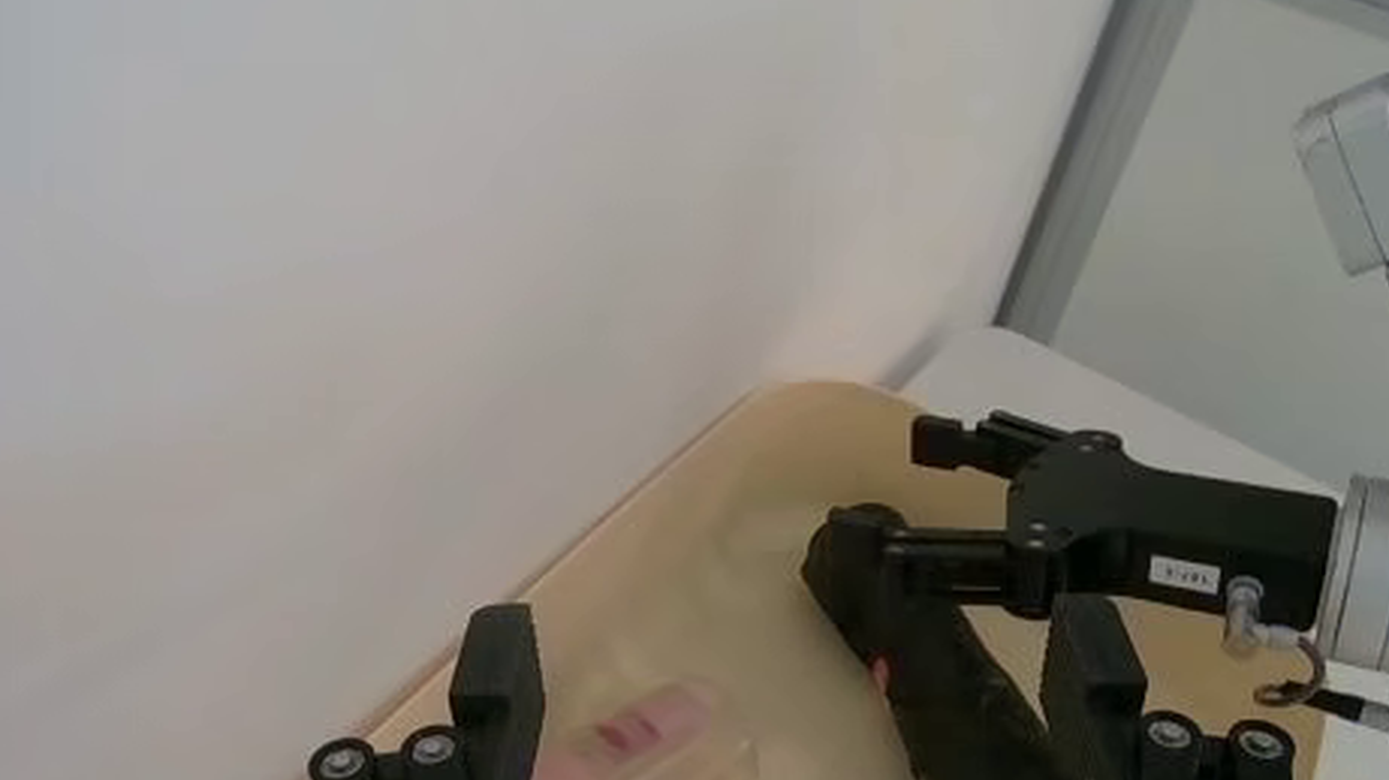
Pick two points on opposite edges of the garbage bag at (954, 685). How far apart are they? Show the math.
Real span: about 4.6 cm
Edge pixels: (895, 728), (993, 658)
Apparent span = sqrt((993 - 895)^2 + (728 - 658)^2) = 120 px
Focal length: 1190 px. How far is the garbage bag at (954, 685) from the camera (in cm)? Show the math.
Distance = focal length * real span / apparent span = 1190 * 4.6 / 120 = 45.6 cm
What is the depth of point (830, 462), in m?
0.54
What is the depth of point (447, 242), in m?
0.27
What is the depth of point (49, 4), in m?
0.17
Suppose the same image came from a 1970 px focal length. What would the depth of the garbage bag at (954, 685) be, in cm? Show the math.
Distance = focal length * real span / apparent span = 1970 * 4.6 / 120 = 75.5 cm
